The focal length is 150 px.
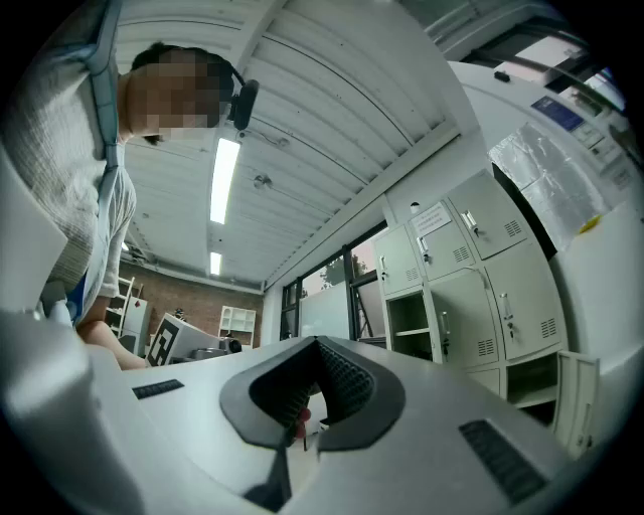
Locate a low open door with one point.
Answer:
(579, 402)

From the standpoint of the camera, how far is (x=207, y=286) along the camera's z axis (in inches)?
151.11

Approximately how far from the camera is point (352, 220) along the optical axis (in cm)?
202.7

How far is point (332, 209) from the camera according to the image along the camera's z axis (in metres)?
2.152

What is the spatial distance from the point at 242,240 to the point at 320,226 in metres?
1.525

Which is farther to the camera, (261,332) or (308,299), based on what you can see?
(261,332)

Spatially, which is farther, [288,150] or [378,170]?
[378,170]

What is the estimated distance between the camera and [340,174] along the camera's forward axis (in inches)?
65.25

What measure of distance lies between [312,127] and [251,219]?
63.53 inches

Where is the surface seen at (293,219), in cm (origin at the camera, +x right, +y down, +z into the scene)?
(-41.2, -65.9, 231.9)

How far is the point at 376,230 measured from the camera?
204.4 centimetres

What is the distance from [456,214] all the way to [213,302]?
5.088m

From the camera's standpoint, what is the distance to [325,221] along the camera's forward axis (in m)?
2.369

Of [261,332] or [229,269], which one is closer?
[229,269]

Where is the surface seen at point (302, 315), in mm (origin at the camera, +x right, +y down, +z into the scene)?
(-366, 1140, 3128)

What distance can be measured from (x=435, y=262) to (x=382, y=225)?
1376mm

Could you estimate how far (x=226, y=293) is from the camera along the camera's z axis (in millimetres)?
4052

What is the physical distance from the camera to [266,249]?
302.0 centimetres
